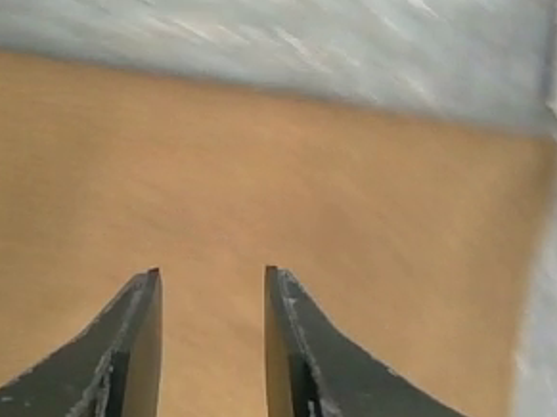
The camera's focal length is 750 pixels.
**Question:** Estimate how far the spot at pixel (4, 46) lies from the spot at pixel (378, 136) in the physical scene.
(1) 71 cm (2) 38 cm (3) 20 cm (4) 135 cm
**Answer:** 3

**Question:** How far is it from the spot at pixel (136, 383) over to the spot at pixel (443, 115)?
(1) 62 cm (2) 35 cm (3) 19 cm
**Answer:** 2

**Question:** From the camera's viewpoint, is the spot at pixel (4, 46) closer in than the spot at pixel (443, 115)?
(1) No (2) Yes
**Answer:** 2

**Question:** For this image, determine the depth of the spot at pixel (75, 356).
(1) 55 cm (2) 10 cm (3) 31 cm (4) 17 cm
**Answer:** 2

